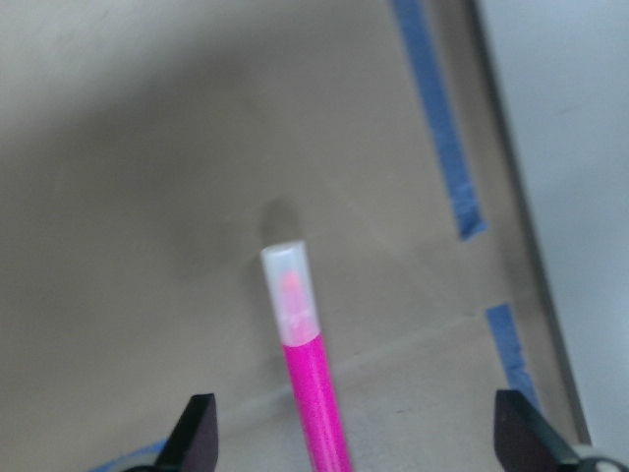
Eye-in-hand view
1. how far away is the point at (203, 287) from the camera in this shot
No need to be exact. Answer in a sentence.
In camera coordinates, the point at (203, 287) has a depth of 0.19 m.
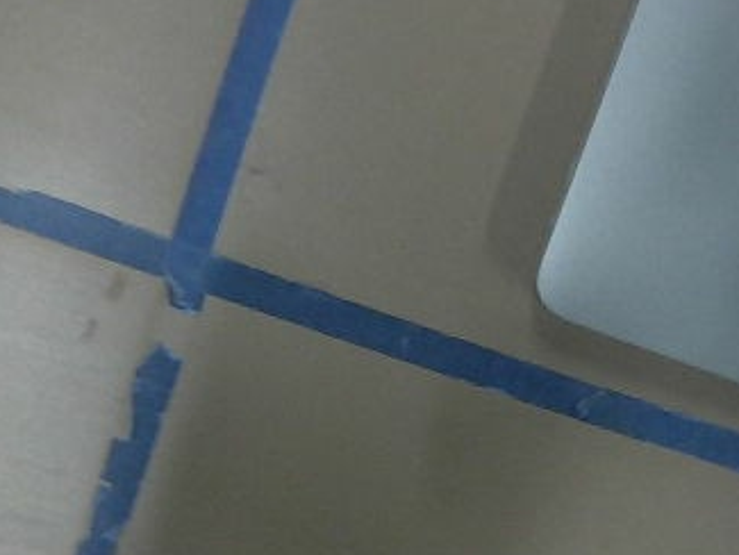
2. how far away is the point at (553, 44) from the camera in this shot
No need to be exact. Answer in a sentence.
In camera coordinates, the point at (553, 44) has a depth of 0.26 m.
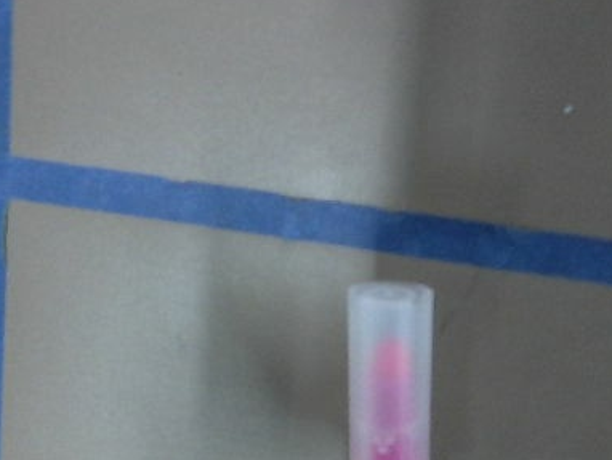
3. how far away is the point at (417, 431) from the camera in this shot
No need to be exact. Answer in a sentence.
In camera coordinates, the point at (417, 431) has a depth of 0.14 m.
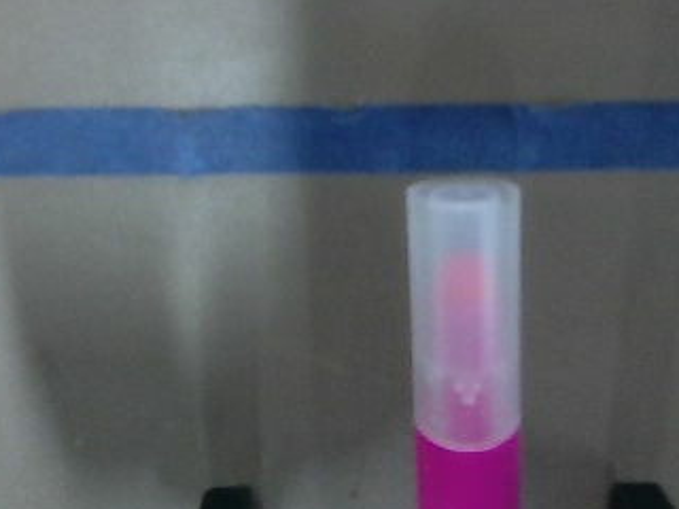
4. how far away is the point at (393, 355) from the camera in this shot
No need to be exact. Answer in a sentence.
In camera coordinates, the point at (393, 355) has a depth of 0.16 m.
